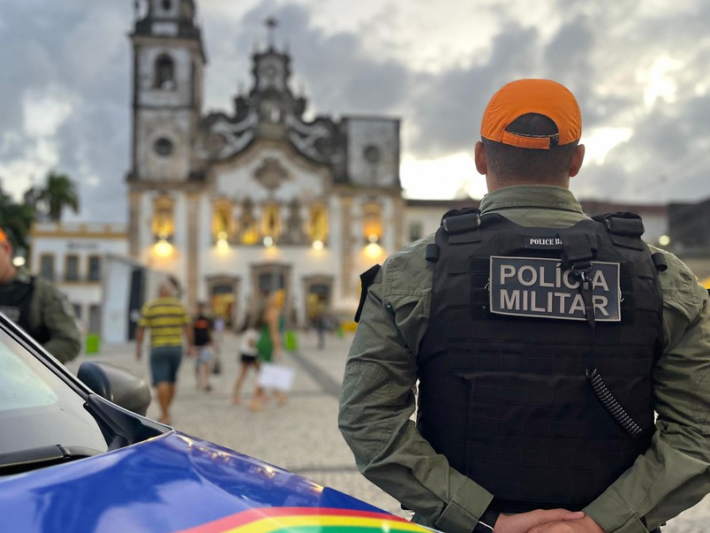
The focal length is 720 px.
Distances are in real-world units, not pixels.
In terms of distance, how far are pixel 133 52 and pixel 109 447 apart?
149 feet

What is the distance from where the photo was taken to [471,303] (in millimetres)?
1616

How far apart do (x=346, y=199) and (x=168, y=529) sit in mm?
42829

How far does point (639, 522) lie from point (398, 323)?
673 millimetres

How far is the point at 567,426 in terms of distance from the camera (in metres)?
1.57

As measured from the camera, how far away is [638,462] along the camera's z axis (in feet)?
5.22

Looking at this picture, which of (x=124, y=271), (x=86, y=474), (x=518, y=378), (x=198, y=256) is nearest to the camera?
(x=86, y=474)

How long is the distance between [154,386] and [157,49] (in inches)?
1512

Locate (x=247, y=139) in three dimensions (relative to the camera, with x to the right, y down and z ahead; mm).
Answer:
(-6819, -8076, 45756)

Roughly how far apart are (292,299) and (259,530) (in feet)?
136

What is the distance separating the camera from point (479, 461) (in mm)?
1609

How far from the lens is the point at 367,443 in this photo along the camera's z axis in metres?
1.63

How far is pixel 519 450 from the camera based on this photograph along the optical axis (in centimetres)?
158

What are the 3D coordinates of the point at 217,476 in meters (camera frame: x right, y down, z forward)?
(-0.25, 0.39, 1.33)

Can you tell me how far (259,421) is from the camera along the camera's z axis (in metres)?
8.86

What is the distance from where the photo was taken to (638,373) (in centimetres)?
160

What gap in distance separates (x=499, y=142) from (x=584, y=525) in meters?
0.89

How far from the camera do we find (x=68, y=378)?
5.46 ft

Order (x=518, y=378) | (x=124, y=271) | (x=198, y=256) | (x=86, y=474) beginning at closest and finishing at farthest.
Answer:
(x=86, y=474) < (x=518, y=378) < (x=124, y=271) < (x=198, y=256)

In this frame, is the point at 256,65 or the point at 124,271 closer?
the point at 124,271

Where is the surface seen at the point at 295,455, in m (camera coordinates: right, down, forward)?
(-0.56, 1.76, 6.68)

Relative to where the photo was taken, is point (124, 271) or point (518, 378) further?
point (124, 271)

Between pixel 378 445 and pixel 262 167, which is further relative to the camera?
pixel 262 167
